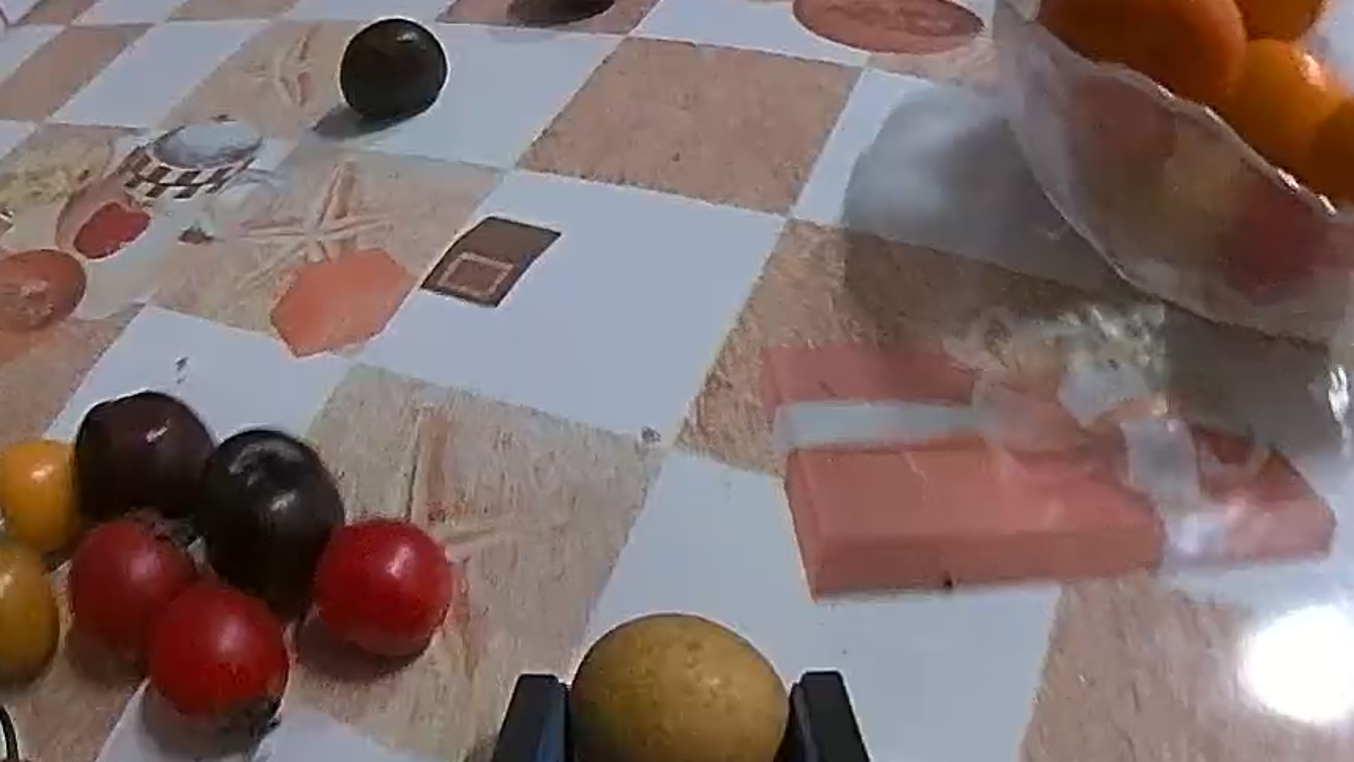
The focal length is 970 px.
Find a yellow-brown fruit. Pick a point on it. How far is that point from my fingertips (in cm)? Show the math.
Where the fingertips would meet: pixel (681, 732), depth ≈ 12.9 cm
Yellow-brown fruit: pixel (679, 717), depth ≈ 10.9 cm
Forward = object depth − fingertip depth = 10.9 − 12.9 = -2.0 cm
Right of the fingertips ≈ 0.0 cm
Down from the fingertips ≈ -0.8 cm
Distance = √(forward² + right² + down²) = √((-2.0)² + 0.0² + (-0.8)²) = 2.2 cm
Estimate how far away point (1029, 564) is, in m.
0.141
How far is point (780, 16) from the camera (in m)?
0.246
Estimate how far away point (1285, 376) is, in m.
0.157
